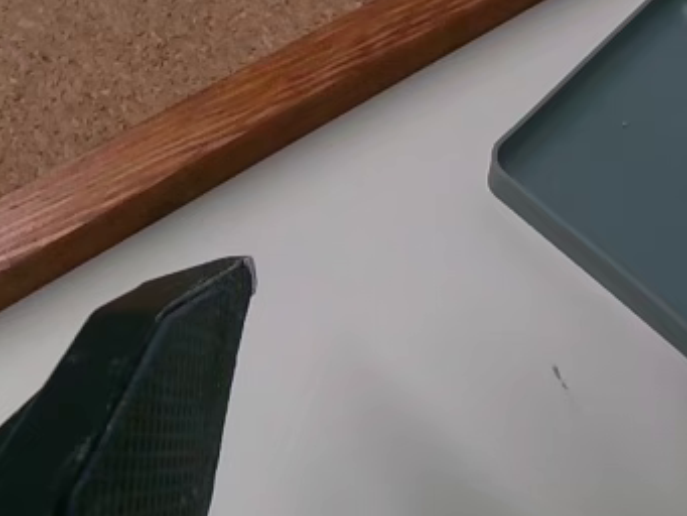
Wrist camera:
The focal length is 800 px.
The grey tray at pixel (569, 186) appears at a camera distance of 20.3 cm.
The 3D distance between the spot at pixel (639, 180) and the grey tray at pixel (569, 186) comes to 2.0 cm.
The depth at the spot at pixel (371, 277) is 19.8 cm.
The distance from the camera to the spot at pixel (639, 180) comes out to 20.3 cm.
Of the two, the spot at pixel (121, 514) and the spot at pixel (506, 1), the one nearest the camera is the spot at pixel (121, 514).
The spot at pixel (154, 254) appears at a camera distance of 20.1 cm.
The picture puts the spot at pixel (444, 121) at a depth of 21.3 cm.
Relative to the camera, the spot at pixel (49, 216) sits at a depth of 19.5 cm.
